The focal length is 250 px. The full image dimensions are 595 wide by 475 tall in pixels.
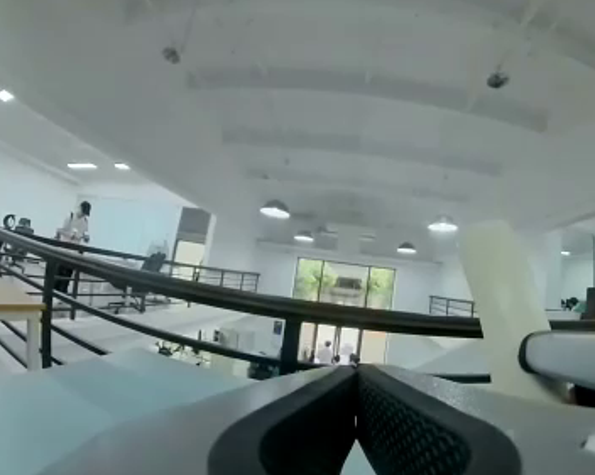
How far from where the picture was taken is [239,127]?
478.6 cm

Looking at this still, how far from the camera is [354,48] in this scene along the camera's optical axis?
8.318 ft

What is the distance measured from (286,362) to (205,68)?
13.353ft

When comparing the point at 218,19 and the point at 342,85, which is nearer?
the point at 218,19

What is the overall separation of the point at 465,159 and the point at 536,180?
61.10 inches

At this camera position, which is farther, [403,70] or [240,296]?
[403,70]

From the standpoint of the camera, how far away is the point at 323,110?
12.490 feet

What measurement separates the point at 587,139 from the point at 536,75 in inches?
69.04

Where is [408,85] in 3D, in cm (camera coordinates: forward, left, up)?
(284.4, -137.7, 204.3)

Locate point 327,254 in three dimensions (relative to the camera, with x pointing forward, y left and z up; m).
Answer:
(7.436, -0.850, -0.499)

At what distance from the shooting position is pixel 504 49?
5.777ft

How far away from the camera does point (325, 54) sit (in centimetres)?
275.3

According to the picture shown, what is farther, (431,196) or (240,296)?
(431,196)

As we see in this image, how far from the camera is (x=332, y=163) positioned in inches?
199.90

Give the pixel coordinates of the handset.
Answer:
(504, 293)

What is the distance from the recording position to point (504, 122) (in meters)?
2.707

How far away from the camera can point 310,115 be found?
4021 millimetres

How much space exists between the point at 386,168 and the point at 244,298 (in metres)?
4.539
